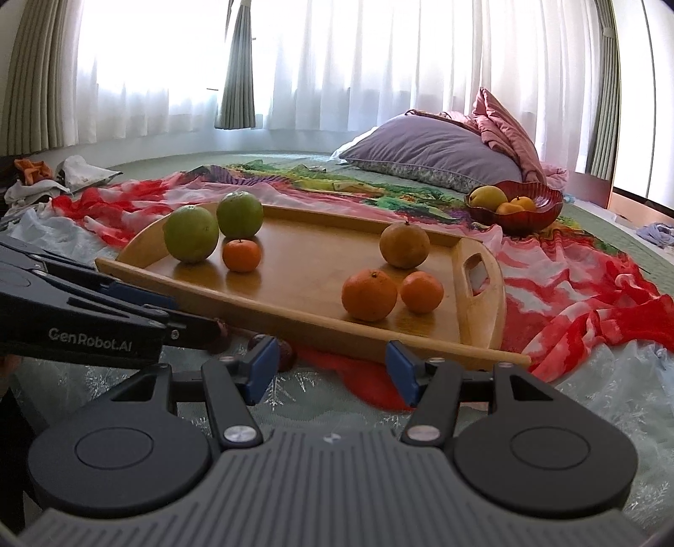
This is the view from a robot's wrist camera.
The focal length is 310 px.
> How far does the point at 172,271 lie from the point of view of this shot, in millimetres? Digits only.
281
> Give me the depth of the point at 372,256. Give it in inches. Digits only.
13.4
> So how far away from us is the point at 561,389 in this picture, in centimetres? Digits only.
15.7
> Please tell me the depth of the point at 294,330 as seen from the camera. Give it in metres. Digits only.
0.196
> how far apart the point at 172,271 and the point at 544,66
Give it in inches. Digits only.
76.2
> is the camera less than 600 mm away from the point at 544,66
no
